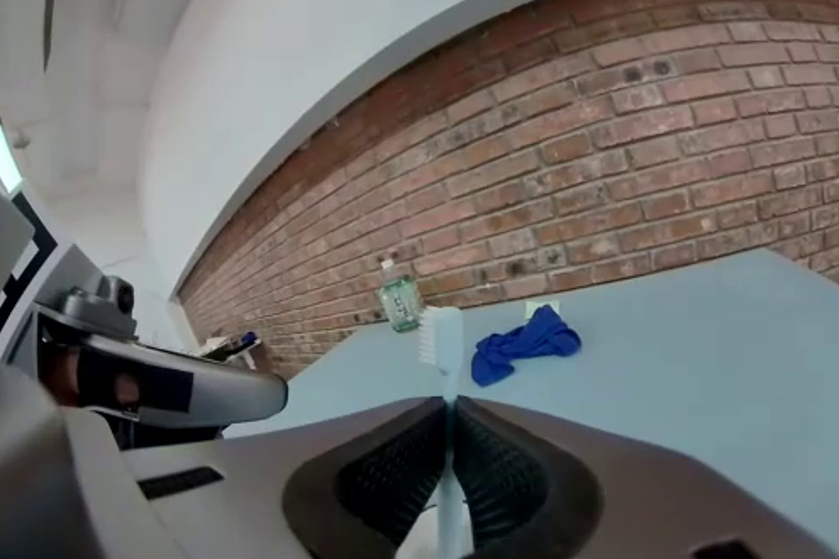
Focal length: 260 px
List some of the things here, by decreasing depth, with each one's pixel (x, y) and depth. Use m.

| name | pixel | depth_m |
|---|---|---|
| green transparent bottle | [400, 298] | 0.687 |
| blue cloth | [544, 334] | 0.395 |

